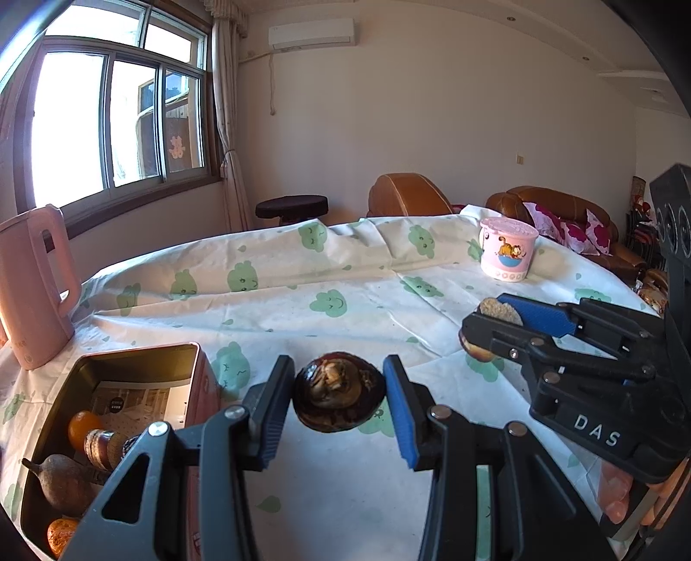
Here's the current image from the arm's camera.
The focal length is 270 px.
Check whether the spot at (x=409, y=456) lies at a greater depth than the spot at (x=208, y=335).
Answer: no
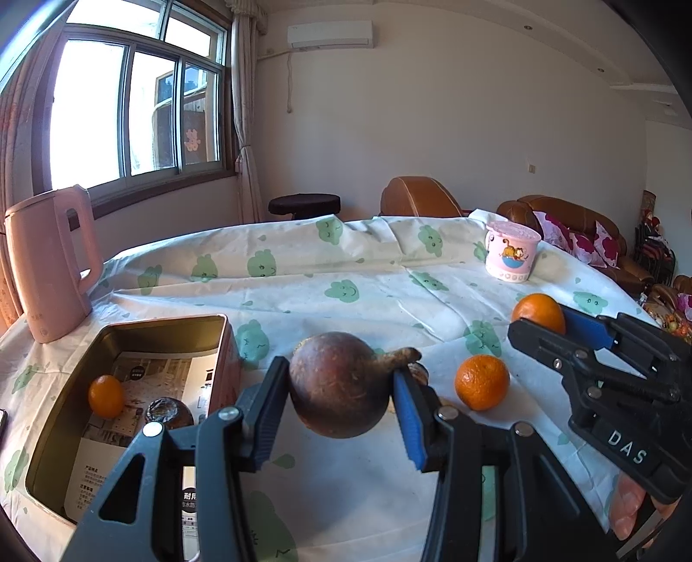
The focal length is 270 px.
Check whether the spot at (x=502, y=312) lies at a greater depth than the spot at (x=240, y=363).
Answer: yes
